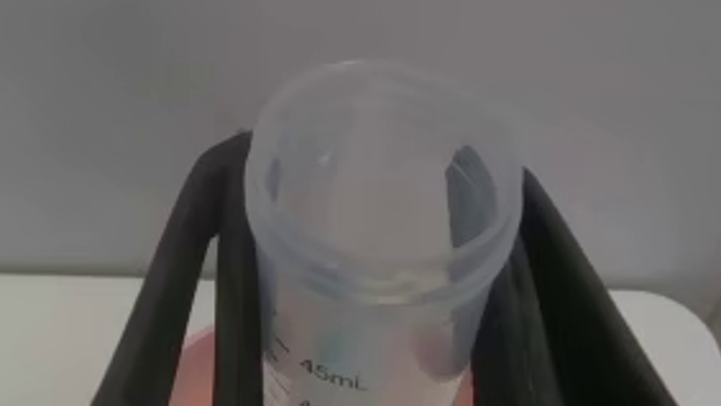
**What's the distance to the tube at (361, 325) from the camera position? Reply in plain English.**
From where the picture was taken, the tube at (361, 325) is about 0.098 meters away.

**Compute the depth of pixel (62, 256) in camera coordinates. Reply in plain English.**
In this image, the depth of pixel (62, 256) is roughly 0.364 meters.

**Find the distance between pixel (540, 90) and the camera. Reply in plain English.**
Looking through the camera, pixel (540, 90) is about 0.301 meters away.

